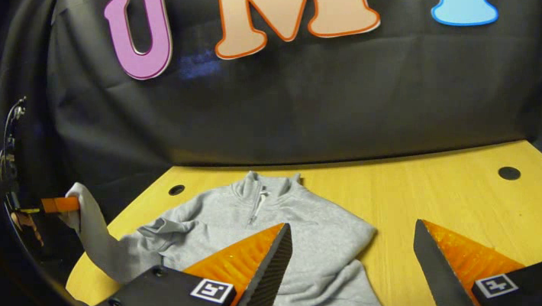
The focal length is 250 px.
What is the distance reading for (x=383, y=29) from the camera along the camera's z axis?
0.415 metres

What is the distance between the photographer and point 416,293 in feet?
0.817

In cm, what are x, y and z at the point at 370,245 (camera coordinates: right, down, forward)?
(15.5, 18.3, 36.7)

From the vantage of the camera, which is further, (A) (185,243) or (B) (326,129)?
(B) (326,129)

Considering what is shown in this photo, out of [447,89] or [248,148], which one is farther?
[248,148]

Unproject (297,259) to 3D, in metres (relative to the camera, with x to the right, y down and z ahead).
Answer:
(0.028, 0.188, 0.350)

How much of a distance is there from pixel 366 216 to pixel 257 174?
0.335 metres

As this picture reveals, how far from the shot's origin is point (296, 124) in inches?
23.54

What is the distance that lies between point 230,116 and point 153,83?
0.266 meters

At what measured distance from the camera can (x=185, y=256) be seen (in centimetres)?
40.2

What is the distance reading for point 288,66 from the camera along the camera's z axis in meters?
0.523

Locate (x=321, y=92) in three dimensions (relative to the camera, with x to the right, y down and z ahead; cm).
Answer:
(11.1, -15.5, 53.4)

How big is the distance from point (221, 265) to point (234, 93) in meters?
0.540

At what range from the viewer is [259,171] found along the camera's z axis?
27.79 inches

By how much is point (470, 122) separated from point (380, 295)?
1.622 ft

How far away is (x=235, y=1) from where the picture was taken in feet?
1.516

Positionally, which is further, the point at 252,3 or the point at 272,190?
the point at 272,190

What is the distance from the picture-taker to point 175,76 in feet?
1.986

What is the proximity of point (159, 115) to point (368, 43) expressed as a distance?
2.032 feet

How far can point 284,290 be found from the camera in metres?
0.295

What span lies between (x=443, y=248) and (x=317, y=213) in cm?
35.7
